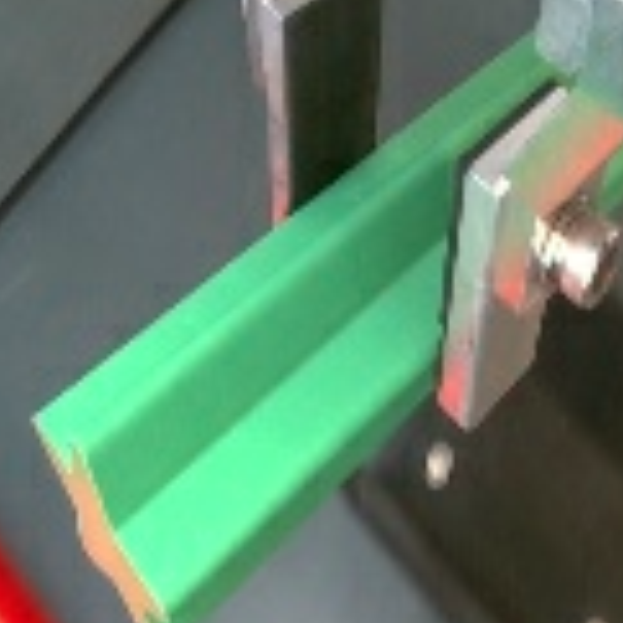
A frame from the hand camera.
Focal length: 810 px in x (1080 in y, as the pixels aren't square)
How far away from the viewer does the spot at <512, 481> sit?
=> About 30.2 cm from the camera.
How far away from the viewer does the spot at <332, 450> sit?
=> About 13.2 cm from the camera.
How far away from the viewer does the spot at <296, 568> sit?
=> About 31.8 cm from the camera.
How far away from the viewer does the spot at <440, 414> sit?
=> About 31.9 cm from the camera.
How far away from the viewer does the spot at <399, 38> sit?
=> About 39.2 cm from the camera.
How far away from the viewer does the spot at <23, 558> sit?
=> About 34.9 cm from the camera.
